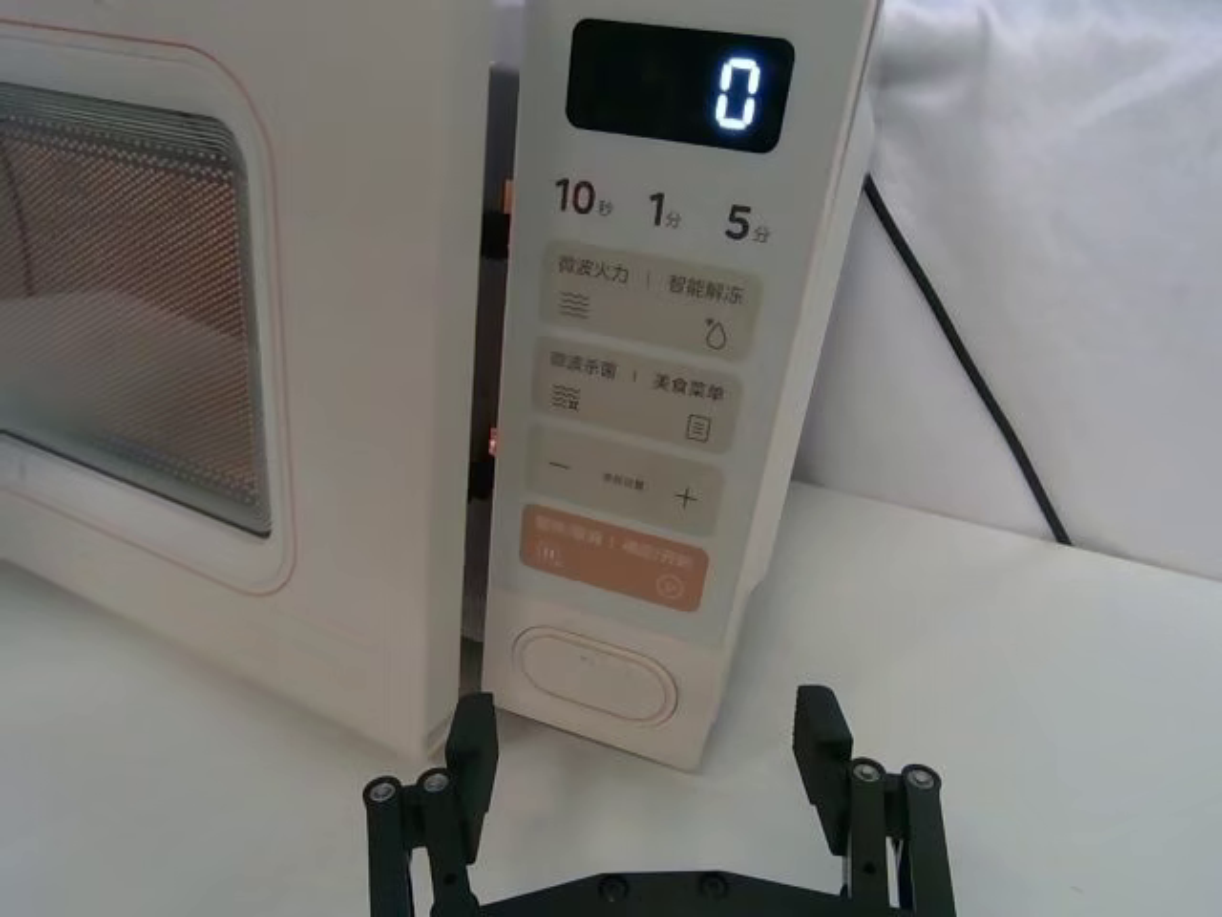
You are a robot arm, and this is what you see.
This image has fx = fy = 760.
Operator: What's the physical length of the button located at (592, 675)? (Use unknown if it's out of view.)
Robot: 5.7 centimetres
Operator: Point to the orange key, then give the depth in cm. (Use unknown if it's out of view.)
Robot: (613, 560), 22.8 centimetres
